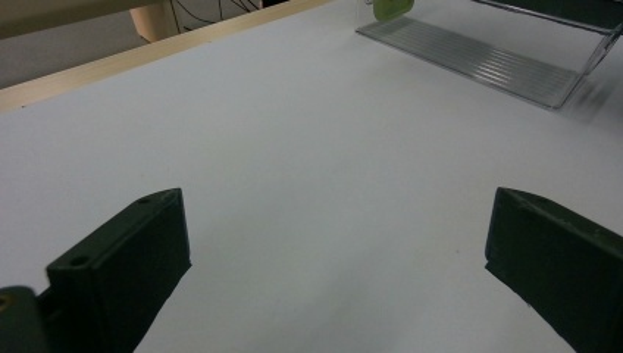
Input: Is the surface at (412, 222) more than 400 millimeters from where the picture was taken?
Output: no
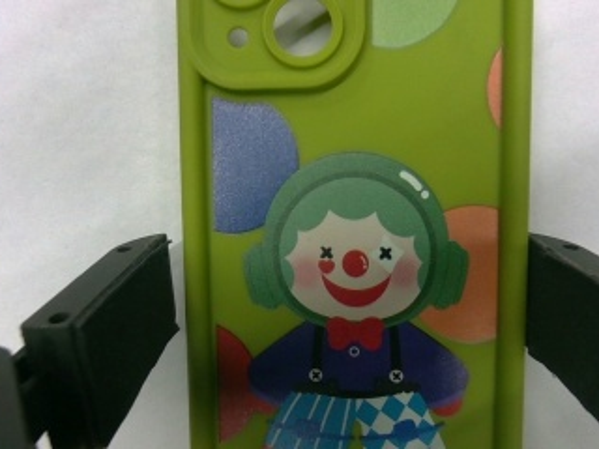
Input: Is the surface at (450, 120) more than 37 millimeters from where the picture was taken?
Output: yes
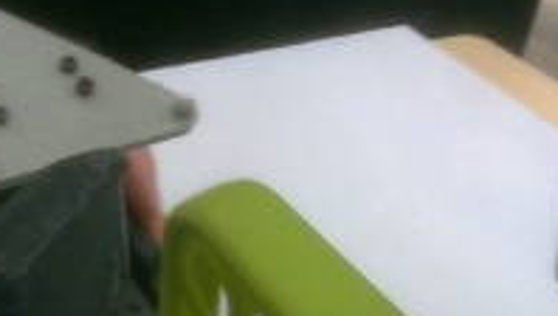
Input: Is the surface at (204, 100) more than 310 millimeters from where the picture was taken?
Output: yes
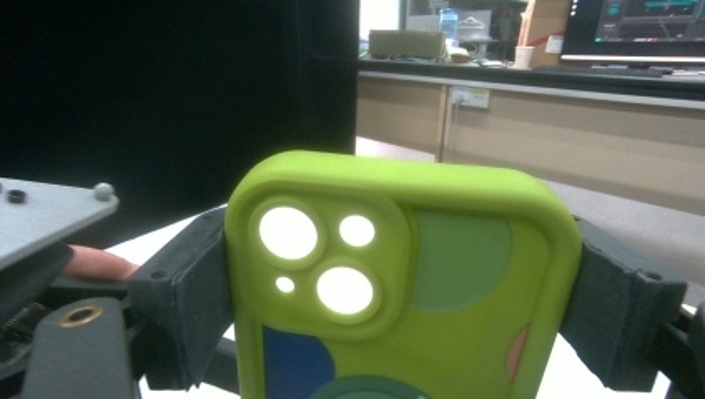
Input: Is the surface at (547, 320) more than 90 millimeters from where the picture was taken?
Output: no
